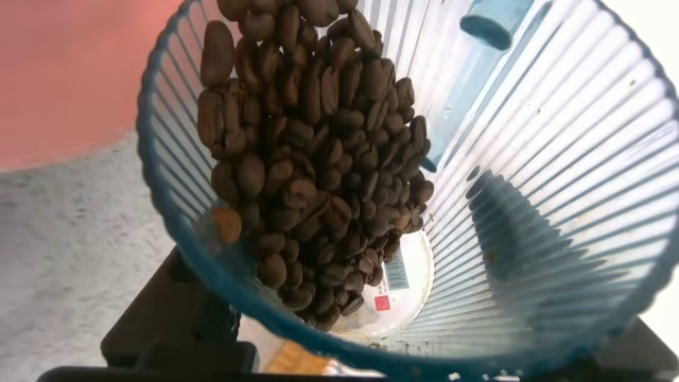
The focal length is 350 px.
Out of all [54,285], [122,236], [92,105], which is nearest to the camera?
[92,105]

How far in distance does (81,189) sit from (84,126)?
4.30 inches

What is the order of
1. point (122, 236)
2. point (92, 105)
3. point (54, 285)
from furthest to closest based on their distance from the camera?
point (122, 236) > point (54, 285) > point (92, 105)

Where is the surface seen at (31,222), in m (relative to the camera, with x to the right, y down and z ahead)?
(-0.140, 0.013, 0.156)

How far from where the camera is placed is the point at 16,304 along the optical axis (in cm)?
17.2

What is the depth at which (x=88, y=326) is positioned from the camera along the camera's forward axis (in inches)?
8.99

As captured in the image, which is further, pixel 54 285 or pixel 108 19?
pixel 54 285

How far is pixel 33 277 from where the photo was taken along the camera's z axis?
17.2 centimetres

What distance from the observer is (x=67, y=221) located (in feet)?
0.565

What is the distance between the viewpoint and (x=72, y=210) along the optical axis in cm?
17.2

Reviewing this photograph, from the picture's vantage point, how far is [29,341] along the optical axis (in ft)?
0.623

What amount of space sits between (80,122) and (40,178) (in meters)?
0.094

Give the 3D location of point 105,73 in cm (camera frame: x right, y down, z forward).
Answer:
(-6.5, -3.4, 9.5)

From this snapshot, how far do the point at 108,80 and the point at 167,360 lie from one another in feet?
0.254

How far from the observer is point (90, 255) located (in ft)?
0.650

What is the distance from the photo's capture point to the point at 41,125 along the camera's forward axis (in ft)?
0.257

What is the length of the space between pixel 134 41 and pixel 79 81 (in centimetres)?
2.0

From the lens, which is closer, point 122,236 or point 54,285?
point 54,285

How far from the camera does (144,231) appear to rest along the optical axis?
9.03 inches

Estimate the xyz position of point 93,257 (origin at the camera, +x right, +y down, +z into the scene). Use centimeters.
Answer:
(-14.3, 3.7, 20.1)

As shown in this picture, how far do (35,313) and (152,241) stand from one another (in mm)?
73

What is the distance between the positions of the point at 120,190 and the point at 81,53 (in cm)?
11.5
